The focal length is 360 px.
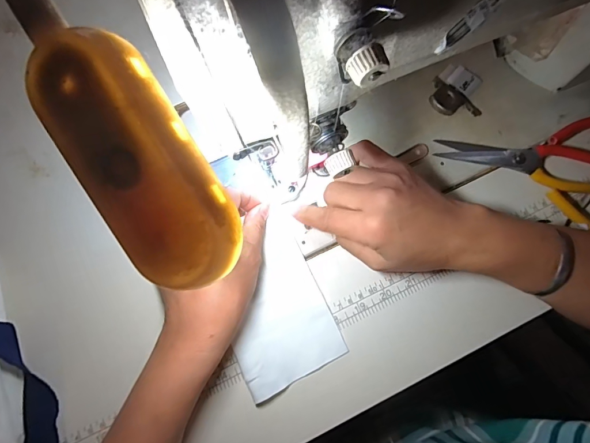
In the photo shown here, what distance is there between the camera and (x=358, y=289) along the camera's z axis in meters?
0.314

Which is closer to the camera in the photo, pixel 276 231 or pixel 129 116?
pixel 129 116

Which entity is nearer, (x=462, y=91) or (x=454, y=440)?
(x=454, y=440)

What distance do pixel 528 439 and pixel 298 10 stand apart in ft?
1.112

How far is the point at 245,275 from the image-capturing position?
0.875 ft

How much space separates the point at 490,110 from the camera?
33.6 centimetres

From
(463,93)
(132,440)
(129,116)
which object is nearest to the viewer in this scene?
(129,116)

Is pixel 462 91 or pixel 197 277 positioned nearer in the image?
pixel 197 277

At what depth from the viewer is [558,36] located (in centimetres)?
28.6

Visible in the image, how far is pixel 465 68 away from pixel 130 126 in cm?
34.8

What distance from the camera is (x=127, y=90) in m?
0.096

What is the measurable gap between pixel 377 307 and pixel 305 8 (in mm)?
248

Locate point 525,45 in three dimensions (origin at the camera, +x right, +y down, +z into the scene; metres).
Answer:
(0.212, -0.162, 0.314)

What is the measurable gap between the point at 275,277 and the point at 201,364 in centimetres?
9.4

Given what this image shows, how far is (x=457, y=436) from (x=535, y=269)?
0.536 ft

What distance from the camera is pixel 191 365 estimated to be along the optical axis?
0.243 meters

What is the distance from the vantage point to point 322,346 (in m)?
0.307

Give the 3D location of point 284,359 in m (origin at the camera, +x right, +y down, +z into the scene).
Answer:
(-0.008, 0.112, 0.303)

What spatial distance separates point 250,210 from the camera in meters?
0.308

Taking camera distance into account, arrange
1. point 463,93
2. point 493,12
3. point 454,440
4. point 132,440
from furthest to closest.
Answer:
point 463,93 > point 454,440 > point 132,440 > point 493,12

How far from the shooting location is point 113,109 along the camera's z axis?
9.7 centimetres

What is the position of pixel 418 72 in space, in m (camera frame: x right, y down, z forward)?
(0.121, -0.146, 0.344)

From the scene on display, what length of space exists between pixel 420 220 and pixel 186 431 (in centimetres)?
24.4
